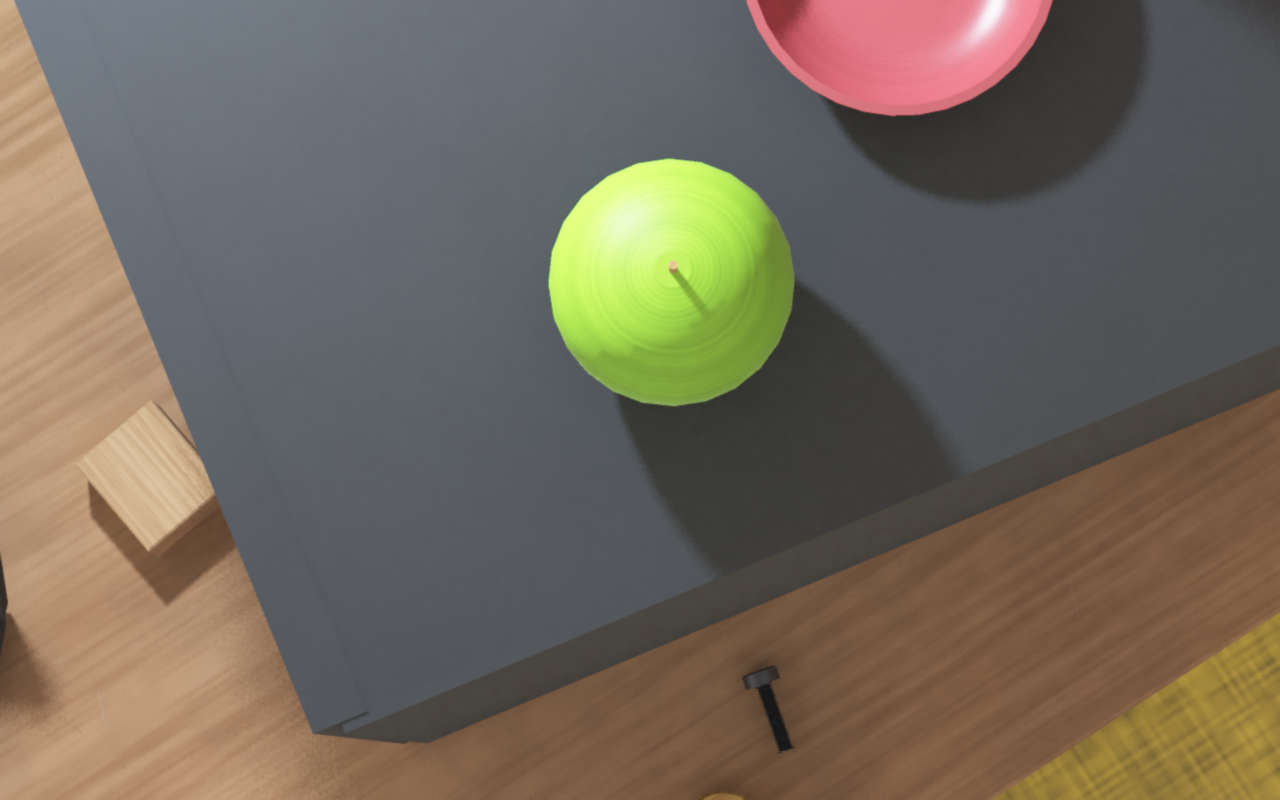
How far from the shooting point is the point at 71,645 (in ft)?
5.667

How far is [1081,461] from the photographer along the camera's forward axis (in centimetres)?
159.3

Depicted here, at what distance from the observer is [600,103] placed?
1.246m

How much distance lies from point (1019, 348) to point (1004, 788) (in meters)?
0.516

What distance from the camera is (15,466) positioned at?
5.688 feet

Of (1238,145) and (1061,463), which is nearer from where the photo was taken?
(1238,145)

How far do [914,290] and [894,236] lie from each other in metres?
0.017

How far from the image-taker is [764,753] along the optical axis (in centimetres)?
172.4

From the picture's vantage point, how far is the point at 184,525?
1705 mm

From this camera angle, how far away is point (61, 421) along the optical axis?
5.694ft

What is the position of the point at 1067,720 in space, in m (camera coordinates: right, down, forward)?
(0.177, 0.133, 1.725)

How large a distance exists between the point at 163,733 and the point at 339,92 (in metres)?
0.541

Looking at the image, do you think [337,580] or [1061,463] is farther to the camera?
[1061,463]

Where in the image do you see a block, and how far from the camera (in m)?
(151, 478), 1.694 m

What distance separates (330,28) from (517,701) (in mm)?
473

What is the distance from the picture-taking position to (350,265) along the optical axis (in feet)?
4.073

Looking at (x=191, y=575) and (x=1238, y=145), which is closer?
(x=1238, y=145)

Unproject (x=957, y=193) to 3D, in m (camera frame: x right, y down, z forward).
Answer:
(0.095, -0.062, 1.244)
